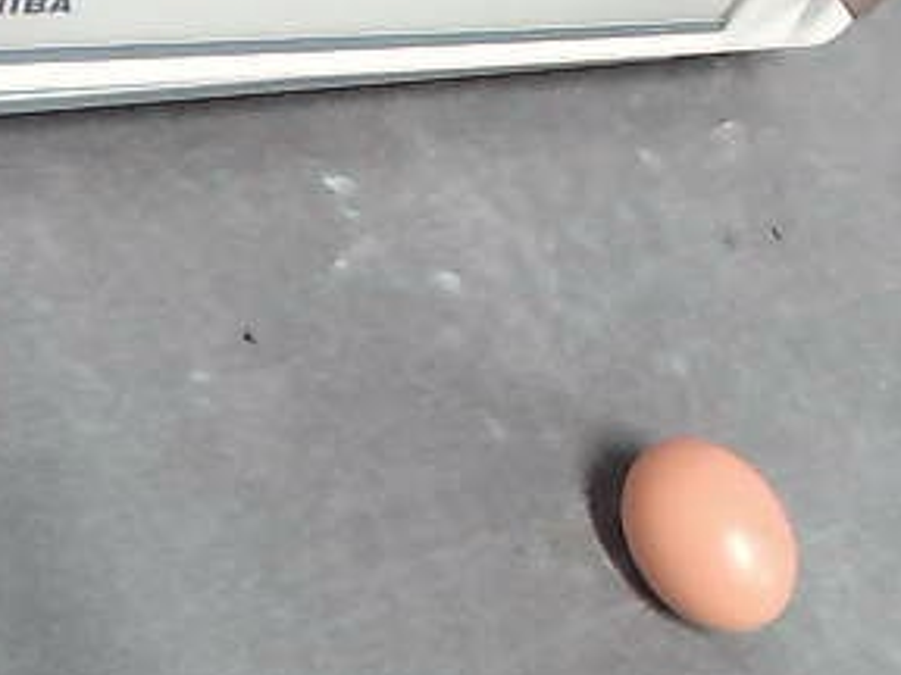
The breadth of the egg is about 45 millimetres.
